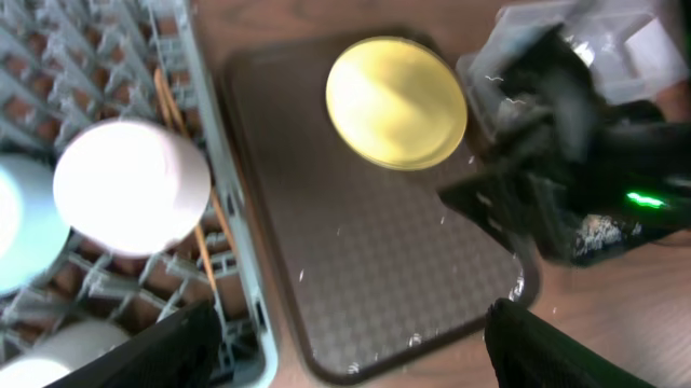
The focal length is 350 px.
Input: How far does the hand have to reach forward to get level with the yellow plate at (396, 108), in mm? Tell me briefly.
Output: 391 mm or so.
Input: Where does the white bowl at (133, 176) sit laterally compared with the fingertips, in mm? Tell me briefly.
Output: About 168 mm left.
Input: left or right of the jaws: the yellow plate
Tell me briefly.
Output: right
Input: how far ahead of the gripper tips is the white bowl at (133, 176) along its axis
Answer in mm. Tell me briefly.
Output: 180 mm more.
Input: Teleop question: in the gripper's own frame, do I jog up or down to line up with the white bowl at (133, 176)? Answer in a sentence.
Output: Go down.
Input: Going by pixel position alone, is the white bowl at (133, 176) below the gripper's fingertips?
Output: No.
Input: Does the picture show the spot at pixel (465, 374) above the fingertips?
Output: No.
